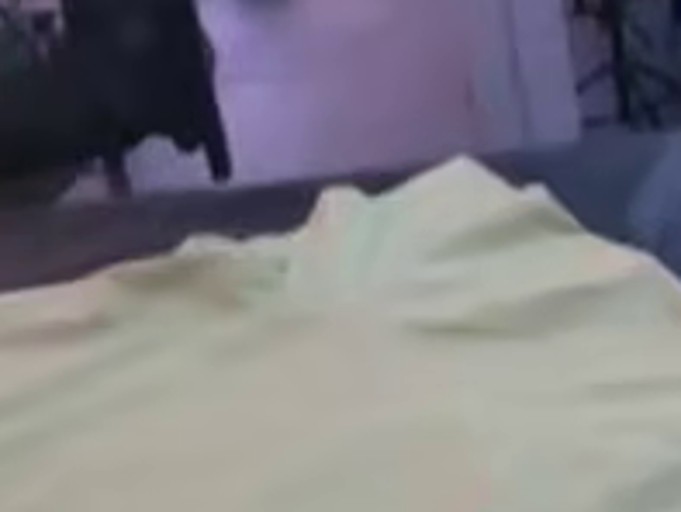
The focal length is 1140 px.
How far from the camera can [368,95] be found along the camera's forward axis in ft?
10.543

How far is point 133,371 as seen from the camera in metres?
0.495

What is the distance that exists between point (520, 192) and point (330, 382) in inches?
6.23

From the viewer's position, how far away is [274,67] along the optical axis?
3632 mm

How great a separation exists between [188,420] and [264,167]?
2.466m

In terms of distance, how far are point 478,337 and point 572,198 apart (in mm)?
127

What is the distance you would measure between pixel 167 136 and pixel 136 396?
1.656 m

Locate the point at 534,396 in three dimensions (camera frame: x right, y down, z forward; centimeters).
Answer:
(7.1, 5.1, 41.0)

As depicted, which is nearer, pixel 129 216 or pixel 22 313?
pixel 22 313

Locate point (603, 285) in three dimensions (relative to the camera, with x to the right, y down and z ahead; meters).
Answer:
(0.107, 0.012, 0.458)

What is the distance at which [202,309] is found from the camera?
1.745 ft

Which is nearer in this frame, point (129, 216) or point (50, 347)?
point (50, 347)

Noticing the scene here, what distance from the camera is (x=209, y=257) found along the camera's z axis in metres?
0.553

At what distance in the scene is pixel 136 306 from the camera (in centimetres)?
55.0

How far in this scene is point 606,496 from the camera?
354 millimetres

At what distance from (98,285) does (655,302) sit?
0.882 feet

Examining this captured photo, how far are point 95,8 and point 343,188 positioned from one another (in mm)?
1482

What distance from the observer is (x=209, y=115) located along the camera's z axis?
85.56 inches

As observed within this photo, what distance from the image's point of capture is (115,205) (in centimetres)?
67.4

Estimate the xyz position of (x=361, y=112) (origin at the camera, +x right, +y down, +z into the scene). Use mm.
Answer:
(61, -385, 3111)
